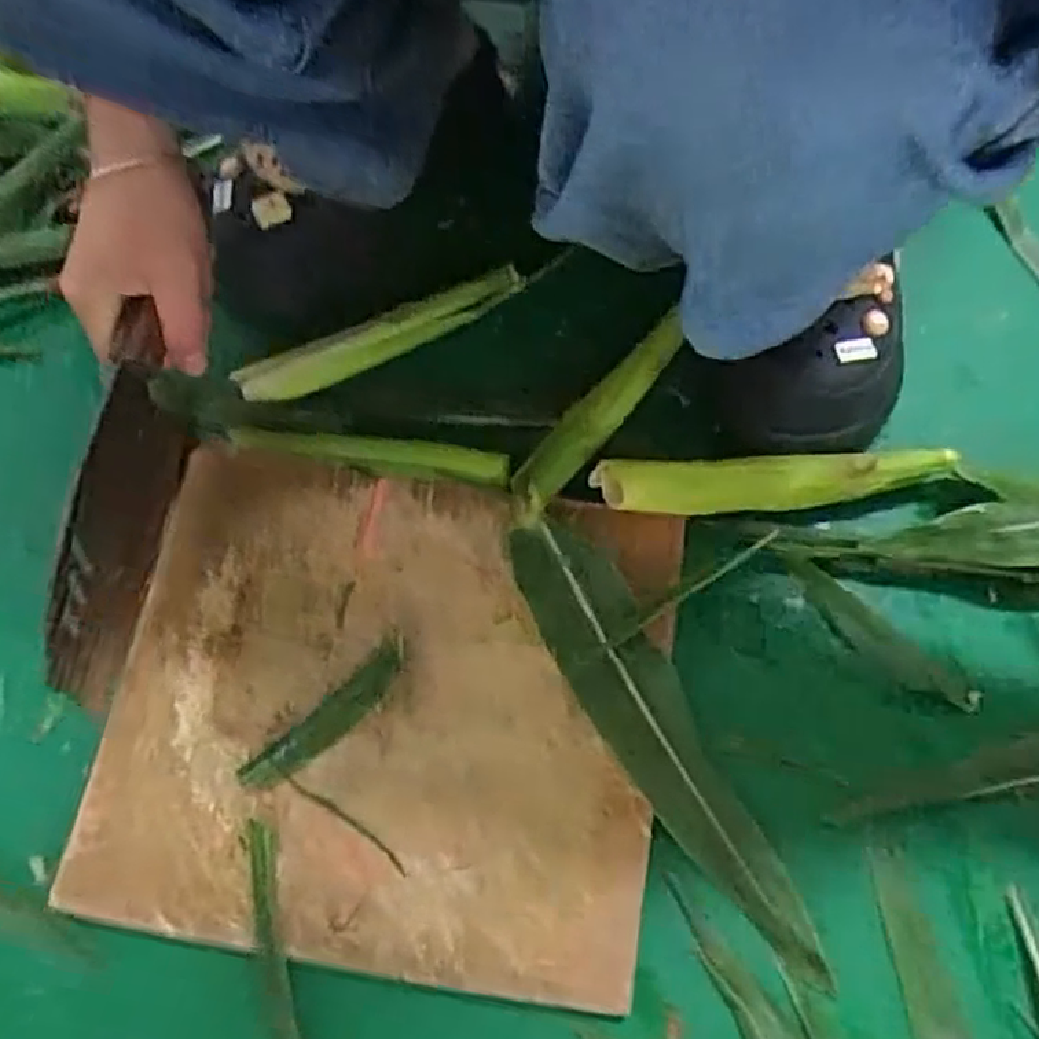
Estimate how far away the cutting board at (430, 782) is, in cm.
50.1
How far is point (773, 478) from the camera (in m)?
0.51
